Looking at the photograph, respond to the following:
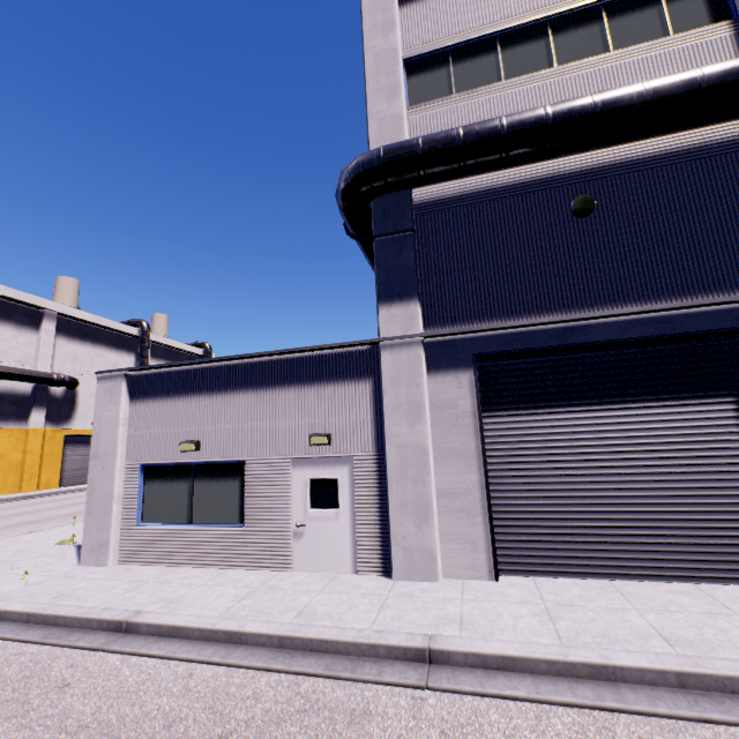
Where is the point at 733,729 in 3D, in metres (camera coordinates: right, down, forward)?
(3.64, 3.60, 3.70)

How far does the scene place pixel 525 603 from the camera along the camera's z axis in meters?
6.05

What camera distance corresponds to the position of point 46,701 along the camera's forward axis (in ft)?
15.1

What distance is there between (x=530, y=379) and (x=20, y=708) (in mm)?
9190

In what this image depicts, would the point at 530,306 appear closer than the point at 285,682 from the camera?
No

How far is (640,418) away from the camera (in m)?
7.13

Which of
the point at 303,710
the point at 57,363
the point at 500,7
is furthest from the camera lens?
the point at 57,363

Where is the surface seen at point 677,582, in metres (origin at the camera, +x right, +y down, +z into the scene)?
(5.46, 3.78, 6.56)

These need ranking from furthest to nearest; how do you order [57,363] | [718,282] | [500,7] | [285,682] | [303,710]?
1. [57,363]
2. [500,7]
3. [718,282]
4. [285,682]
5. [303,710]

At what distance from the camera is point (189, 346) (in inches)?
1858

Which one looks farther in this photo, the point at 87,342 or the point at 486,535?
the point at 87,342

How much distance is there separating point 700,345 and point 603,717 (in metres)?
6.52

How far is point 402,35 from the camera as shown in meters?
9.74

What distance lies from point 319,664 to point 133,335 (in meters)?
43.2

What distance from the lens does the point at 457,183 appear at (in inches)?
340

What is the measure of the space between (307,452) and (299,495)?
3.27 ft

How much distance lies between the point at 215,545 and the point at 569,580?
7557 millimetres

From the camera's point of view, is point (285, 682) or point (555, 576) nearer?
point (285, 682)

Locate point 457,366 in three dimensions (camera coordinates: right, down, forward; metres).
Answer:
(1.89, -0.06, 7.91)

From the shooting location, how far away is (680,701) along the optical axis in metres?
4.00

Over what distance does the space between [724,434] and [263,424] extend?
9.26 m

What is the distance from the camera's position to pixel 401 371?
7992mm

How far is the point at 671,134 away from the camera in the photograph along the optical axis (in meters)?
7.59
